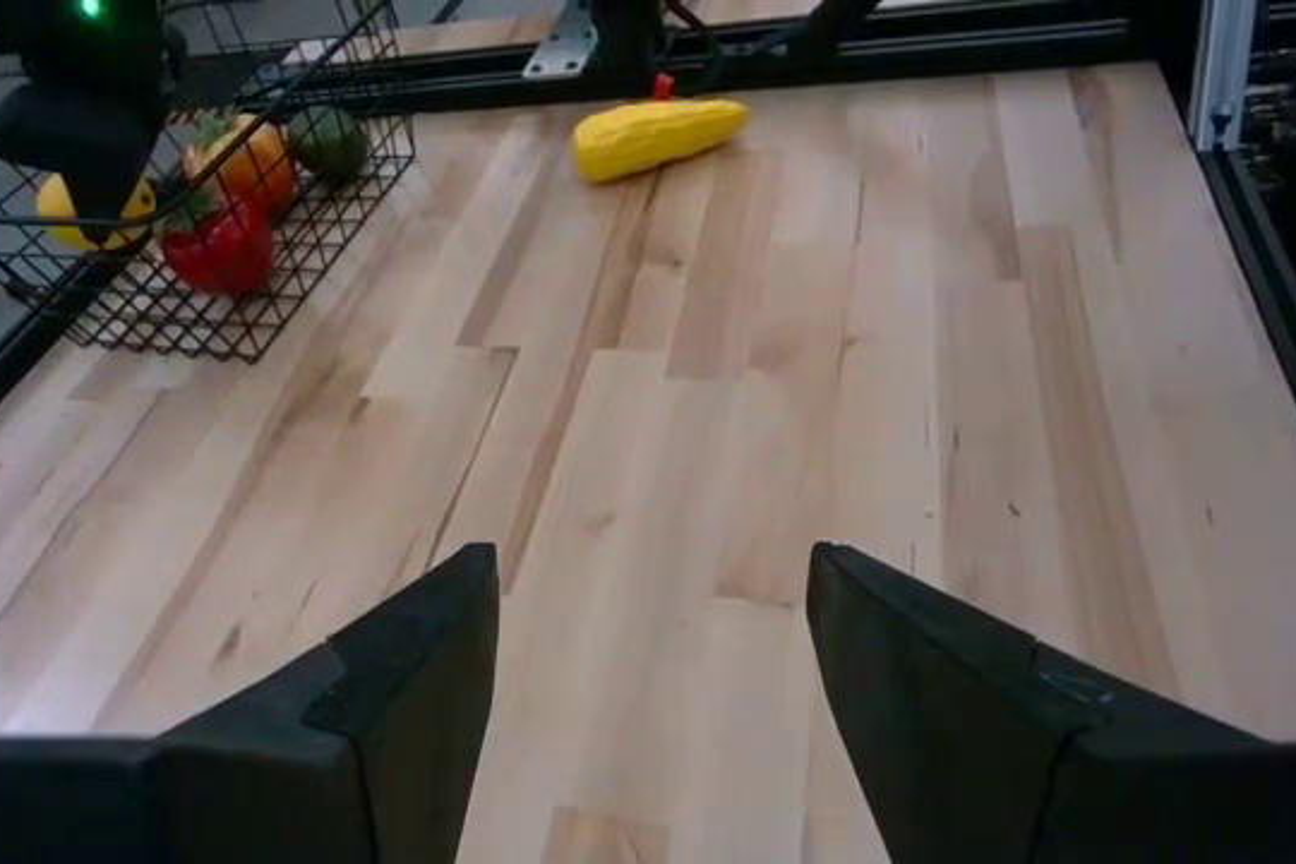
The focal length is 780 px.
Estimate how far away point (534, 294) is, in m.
0.481
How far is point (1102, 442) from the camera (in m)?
0.335
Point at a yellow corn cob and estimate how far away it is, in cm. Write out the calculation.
Pixel: (639, 135)
Endpoints: (575, 154), (744, 106)
Size in the image = √((744 − 575)² + (154 − 106)²) = 176 px
True size ≈ 12.0 cm
Distance from the camera = focal length × true size ÷ size in the image = 780 × 12.0 ÷ 176 = 53.2 cm
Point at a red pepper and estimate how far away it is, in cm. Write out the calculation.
Pixel: (219, 253)
Endpoints: (212, 294), (222, 208)
Size in the image = √((222 − 212)² + (294 − 208)²) = 87 px
True size ≈ 5.7 cm
Distance from the camera = focal length × true size ÷ size in the image = 780 × 5.7 ÷ 87 = 51.1 cm
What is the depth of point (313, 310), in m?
0.517
